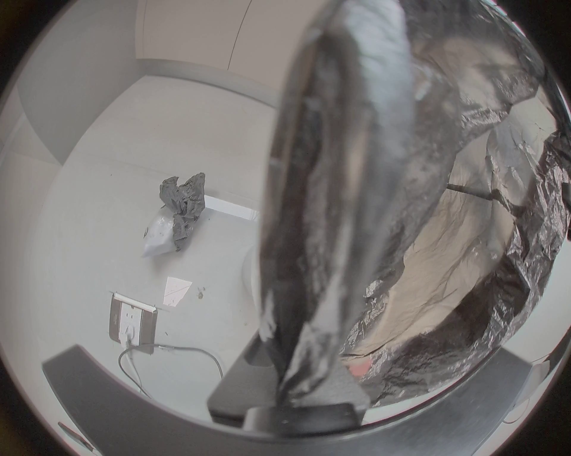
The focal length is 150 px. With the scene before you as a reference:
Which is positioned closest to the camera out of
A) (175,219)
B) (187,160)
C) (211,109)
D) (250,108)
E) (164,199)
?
(164,199)

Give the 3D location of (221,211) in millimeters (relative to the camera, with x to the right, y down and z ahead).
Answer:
(-162, -43, 373)

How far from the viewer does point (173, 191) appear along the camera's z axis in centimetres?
23.4

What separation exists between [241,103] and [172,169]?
1.296ft

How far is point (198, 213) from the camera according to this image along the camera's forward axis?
28.3 cm

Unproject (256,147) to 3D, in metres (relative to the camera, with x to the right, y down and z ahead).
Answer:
(-0.094, -0.268, 0.469)

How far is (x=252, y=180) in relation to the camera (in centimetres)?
43.3

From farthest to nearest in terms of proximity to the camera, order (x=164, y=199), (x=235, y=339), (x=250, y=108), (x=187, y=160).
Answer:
(x=250, y=108) > (x=187, y=160) > (x=235, y=339) > (x=164, y=199)

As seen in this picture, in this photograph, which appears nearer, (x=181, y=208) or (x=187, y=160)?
(x=181, y=208)

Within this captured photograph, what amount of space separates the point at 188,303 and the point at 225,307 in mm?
84

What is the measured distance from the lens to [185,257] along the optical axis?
31.0cm

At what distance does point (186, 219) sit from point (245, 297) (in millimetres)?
224

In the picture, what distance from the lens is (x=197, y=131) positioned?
0.39m

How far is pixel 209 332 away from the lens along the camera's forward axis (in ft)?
0.94

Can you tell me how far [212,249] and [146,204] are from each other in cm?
20.5

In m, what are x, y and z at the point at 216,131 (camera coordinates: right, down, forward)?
(-0.220, -0.309, 0.418)

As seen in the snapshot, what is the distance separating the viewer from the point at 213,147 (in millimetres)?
403

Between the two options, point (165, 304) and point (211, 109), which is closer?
point (165, 304)

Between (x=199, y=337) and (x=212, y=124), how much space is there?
1.991 feet

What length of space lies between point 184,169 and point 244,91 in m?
0.44

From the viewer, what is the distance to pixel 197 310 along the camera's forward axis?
0.953 feet

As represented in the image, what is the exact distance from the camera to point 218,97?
0.46m

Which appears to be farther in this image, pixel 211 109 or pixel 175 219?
pixel 211 109
